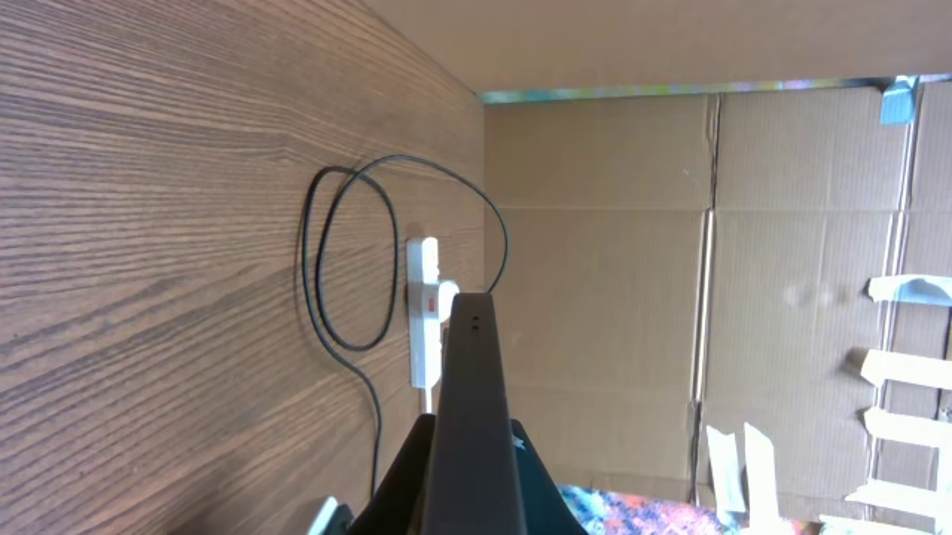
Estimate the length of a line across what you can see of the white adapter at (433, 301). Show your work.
Physical size ≈ 20.2 cm
Opposite edges: (431, 237), (436, 381)
Size in pixels = √((436 − 431)² + (381 − 237)²) = 144 px
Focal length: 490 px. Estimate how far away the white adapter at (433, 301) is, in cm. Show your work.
Depth = focal length × physical size / size in pixels = 490 × 20.2 / 144 = 68.7 cm
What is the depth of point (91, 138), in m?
0.246
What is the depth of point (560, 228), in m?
0.972
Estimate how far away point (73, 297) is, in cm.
24.0
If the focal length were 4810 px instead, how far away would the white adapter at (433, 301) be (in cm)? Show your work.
Depth = focal length × physical size / size in pixels = 4810 × 20.2 / 144 = 674.7 cm
